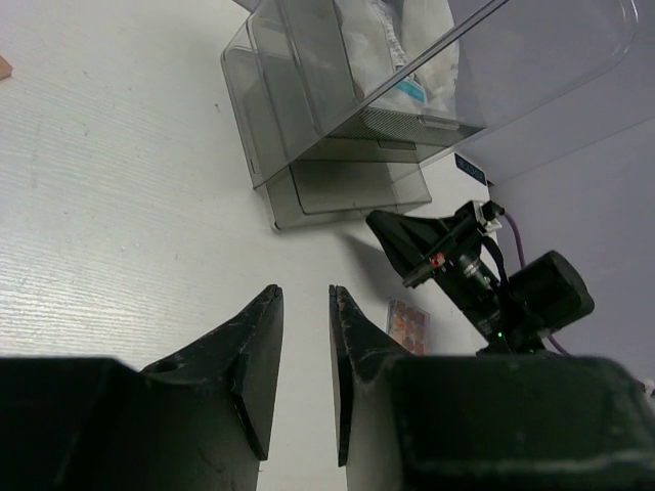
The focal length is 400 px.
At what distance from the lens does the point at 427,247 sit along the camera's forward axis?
44.4 centimetres

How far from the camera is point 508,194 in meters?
0.850

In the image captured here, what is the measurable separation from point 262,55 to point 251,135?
0.259 feet

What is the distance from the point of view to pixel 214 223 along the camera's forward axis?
0.388 meters

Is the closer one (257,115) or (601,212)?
(257,115)

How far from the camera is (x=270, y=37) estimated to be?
386 millimetres

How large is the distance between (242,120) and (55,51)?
17.3 centimetres

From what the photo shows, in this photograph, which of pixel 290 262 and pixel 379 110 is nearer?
pixel 379 110

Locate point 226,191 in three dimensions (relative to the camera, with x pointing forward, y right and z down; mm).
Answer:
(408, -95, -59)

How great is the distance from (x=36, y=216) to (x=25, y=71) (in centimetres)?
12.4

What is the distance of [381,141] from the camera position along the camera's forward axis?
422 millimetres

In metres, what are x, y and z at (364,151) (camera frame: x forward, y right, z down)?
(0.438, 0.049, -0.106)

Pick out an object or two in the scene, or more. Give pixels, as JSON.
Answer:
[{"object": "acrylic box", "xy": [308, 123]}]

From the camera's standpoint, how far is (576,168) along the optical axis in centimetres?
75.2

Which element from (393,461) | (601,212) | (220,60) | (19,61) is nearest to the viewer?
(393,461)

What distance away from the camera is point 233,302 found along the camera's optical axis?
0.377 metres

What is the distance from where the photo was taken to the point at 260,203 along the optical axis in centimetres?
43.2

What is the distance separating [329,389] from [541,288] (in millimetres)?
239
